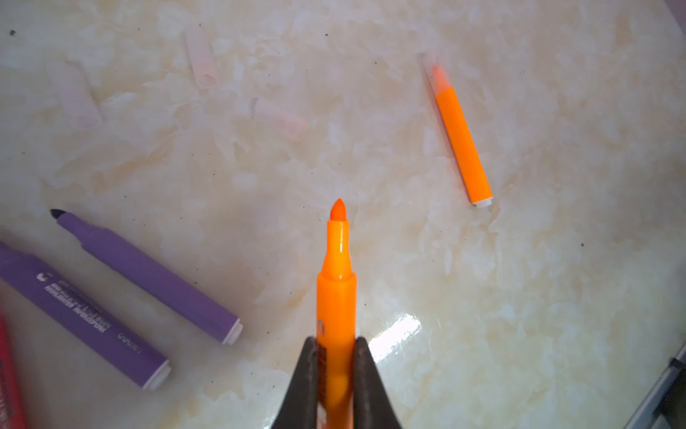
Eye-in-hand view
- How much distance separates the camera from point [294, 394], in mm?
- 65 millimeters
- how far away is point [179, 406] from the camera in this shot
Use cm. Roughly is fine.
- 14 centimeters
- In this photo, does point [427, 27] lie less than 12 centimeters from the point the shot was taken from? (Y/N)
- N
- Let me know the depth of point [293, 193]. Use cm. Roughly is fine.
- 18 centimeters
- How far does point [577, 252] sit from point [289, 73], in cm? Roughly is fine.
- 30 centimeters
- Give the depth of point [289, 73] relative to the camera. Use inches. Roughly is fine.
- 7 inches
